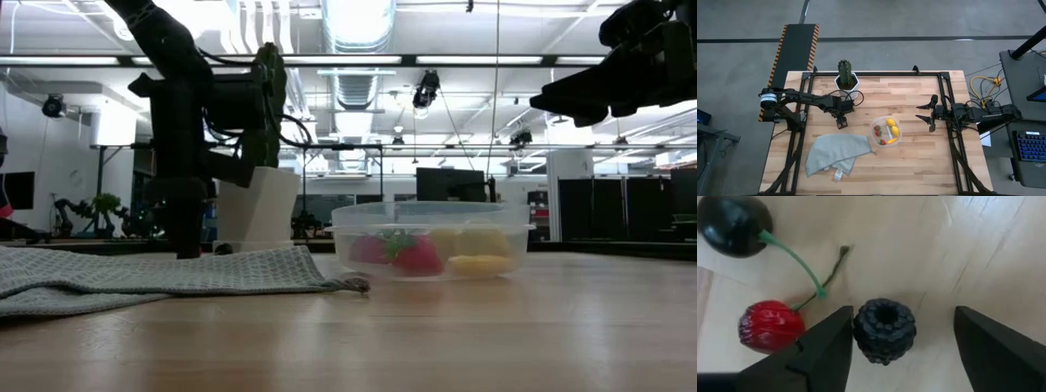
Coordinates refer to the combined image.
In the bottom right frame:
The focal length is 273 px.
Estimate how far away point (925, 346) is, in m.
0.132
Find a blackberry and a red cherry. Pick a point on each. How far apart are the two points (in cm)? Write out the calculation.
Blackberry: at (886, 330), depth ≈ 10.7 cm
Red cherry: at (771, 325), depth ≈ 10.9 cm
Gap across the image ≈ 4.6 cm
Depth gap = 10.9 − 10.7 = 0.2 cm
Straight-line distance = √(gap across the image² + depth gap²) = √(4.6² + 0.2²) = 4.6 cm
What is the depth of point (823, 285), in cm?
12.7
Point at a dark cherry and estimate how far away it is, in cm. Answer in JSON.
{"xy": [732, 224], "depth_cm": 9.9}
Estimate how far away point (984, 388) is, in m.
0.082
